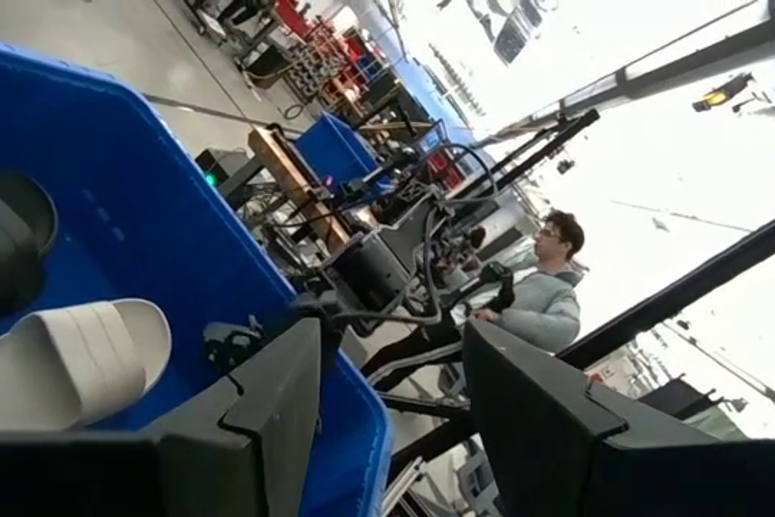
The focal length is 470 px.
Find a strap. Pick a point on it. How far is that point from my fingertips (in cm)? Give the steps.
Where the fingertips would meet: at (402, 343), depth ≈ 11.0 cm
Strap: at (89, 336), depth ≈ 39.5 cm
Ahead = object depth − fingertip depth = 39.5 − 11.0 = 28.5 cm
Right of the fingertips ≈ -24.0 cm
Down from the fingertips ≈ 4.4 cm
Straight-line distance = √(ahead² + right² + down²) = √(28.5² + (-24.0)² + 4.4²) = 37.5 cm
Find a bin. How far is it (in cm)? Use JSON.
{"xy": [6, 109], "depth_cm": 46.3}
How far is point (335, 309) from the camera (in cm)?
47.8
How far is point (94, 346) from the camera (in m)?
0.39
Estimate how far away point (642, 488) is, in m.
0.05
